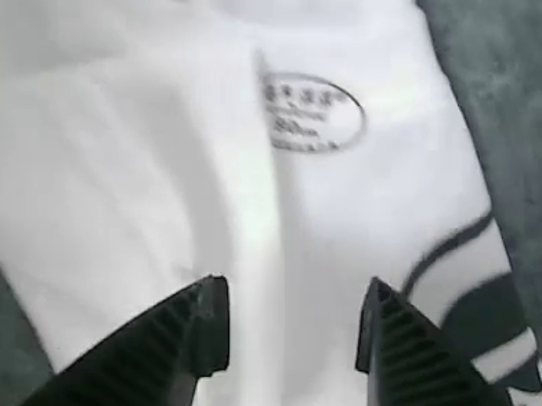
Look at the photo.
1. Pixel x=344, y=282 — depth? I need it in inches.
7.6 in
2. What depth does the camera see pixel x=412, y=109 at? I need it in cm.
17.9 cm
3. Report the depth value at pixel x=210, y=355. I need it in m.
0.122 m
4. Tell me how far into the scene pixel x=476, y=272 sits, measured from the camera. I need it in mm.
198 mm
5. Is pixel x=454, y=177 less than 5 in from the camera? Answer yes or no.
No
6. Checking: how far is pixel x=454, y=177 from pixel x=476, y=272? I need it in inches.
1.3 in
